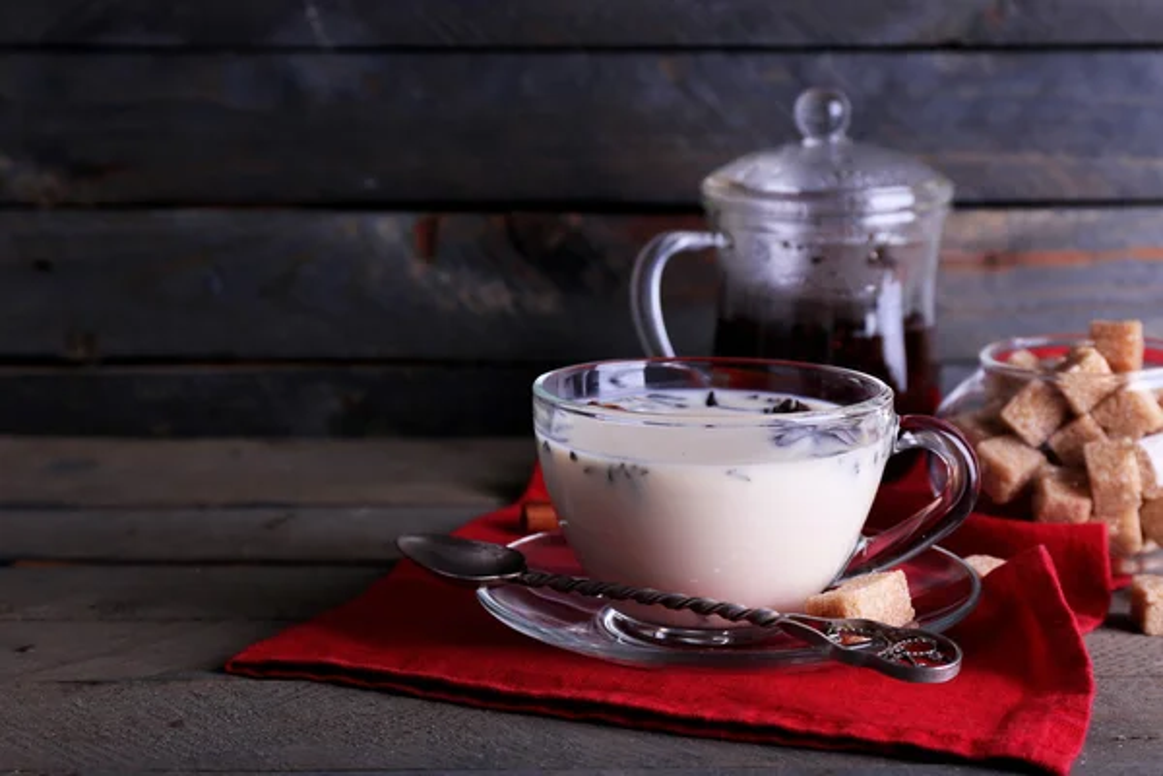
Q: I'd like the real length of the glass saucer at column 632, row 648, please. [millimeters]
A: 130mm.
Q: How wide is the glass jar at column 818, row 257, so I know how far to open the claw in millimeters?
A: 97mm.
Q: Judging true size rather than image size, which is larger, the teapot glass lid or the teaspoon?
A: The teaspoon.
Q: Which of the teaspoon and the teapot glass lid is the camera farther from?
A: The teapot glass lid.
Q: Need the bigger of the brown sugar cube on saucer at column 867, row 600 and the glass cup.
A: The glass cup.
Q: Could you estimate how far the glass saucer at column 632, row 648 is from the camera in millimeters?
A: 547mm.
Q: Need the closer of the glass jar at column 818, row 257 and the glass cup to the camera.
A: The glass cup.
